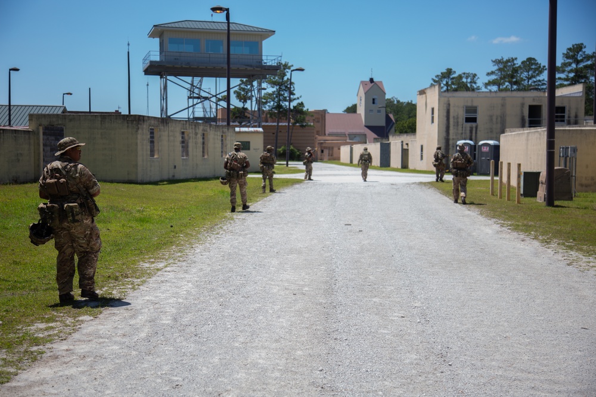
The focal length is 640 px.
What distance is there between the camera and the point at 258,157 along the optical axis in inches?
1702

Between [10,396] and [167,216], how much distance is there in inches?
479

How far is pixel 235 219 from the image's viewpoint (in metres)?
15.8

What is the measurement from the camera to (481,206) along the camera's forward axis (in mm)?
19141

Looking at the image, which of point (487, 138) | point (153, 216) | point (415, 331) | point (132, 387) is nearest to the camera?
point (132, 387)

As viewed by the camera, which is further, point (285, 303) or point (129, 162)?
point (129, 162)

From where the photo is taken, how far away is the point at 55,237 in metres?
7.11

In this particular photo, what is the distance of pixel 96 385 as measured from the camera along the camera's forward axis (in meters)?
4.64

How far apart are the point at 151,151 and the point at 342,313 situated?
23.6 meters

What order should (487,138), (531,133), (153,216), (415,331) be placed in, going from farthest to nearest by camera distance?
(487,138) > (531,133) > (153,216) > (415,331)

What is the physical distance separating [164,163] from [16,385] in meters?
25.5

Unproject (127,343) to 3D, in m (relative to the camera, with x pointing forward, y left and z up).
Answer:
(5.64, 1.50, -1.28)

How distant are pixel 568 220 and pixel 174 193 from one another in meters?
13.7

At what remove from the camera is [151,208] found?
58.9 ft

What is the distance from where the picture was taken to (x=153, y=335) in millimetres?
5891

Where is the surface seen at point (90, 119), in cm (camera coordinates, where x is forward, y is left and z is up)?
(2641, 857, 327)

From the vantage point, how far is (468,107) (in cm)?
4569

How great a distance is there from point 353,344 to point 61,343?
2579 mm

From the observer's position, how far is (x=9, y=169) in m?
22.9

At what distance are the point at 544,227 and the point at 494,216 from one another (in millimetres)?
2337

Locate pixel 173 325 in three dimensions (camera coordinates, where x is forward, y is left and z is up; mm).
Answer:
(6215, 1212, -1238)

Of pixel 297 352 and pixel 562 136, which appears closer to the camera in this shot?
pixel 297 352

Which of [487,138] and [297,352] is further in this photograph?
[487,138]
